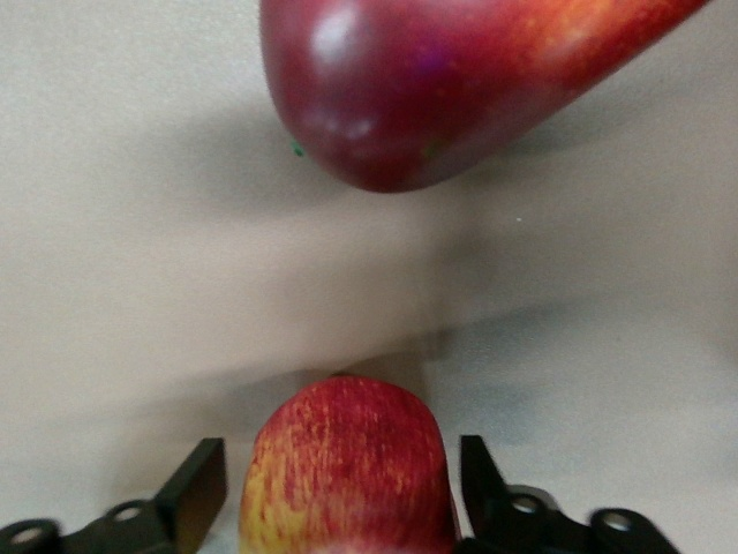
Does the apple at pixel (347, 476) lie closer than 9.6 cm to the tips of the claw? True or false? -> True
